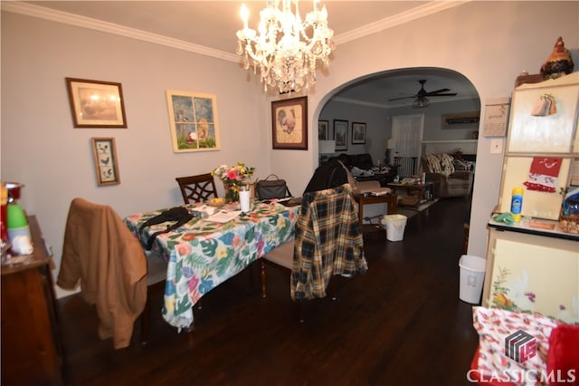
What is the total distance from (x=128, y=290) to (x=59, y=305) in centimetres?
136

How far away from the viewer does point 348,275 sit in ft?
6.62

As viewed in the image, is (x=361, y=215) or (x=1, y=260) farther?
(x=361, y=215)

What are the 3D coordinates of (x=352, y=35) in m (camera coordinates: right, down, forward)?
(0.68, -1.70, 2.79)

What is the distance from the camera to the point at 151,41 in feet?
8.83

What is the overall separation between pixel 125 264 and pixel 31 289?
1.31 ft

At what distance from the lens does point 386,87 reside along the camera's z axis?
593 cm

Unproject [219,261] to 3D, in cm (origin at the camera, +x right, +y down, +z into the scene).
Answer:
(-47, 46, 173)

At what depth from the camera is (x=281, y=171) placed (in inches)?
152

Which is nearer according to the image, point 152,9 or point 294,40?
point 294,40

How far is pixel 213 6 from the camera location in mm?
2182

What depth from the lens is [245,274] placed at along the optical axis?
268 cm

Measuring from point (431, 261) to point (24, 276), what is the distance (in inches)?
128

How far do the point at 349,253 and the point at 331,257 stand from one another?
17cm

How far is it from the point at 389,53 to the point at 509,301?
2.32 metres

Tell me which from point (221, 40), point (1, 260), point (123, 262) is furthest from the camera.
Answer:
point (221, 40)

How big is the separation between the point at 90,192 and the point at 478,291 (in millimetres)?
3557

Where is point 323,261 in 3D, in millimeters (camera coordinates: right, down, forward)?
(242, 486, 1834)

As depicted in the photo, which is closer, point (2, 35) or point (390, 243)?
point (2, 35)

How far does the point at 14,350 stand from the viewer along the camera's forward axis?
1.13 metres

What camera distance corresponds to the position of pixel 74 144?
2.35 meters

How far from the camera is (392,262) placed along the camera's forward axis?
2863mm

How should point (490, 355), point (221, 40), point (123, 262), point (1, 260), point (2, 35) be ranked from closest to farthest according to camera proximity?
point (490, 355)
point (1, 260)
point (123, 262)
point (2, 35)
point (221, 40)
